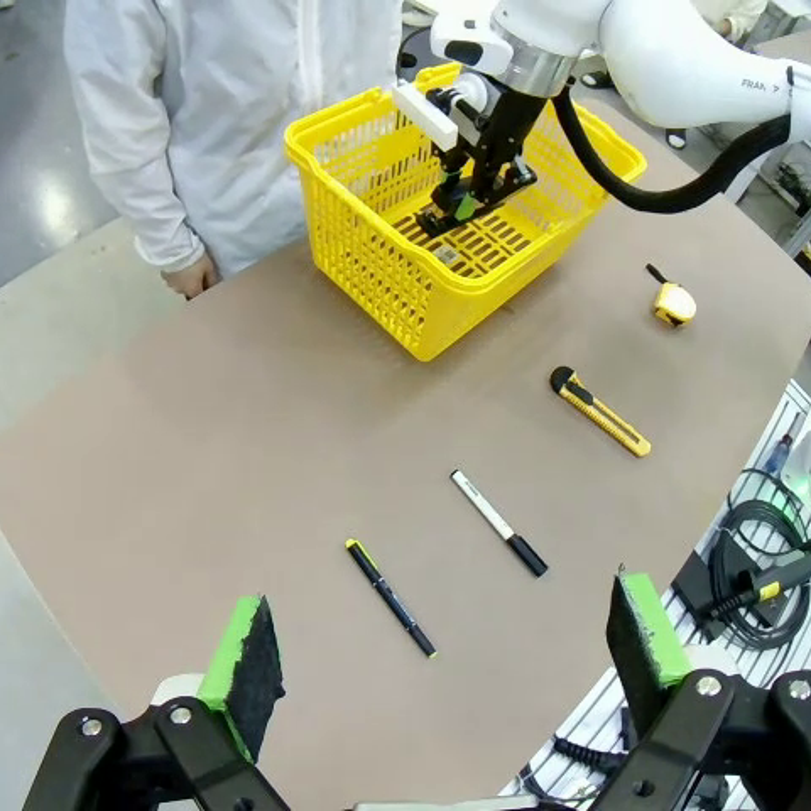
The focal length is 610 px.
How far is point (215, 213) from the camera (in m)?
0.82
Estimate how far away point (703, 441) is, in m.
0.70
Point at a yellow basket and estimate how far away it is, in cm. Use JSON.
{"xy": [370, 169], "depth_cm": 67.2}
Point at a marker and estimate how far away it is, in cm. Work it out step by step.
Pixel: (509, 536)
Opposite edges: (453, 472), (543, 573)
Size in pixels = √((543 − 453)² + (573 − 472)²) = 135 px
Real size ≈ 13.7 cm
Depth = focal length × real size / size in pixels = 610 × 13.7 / 135 = 61.9 cm
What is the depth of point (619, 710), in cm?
67.2
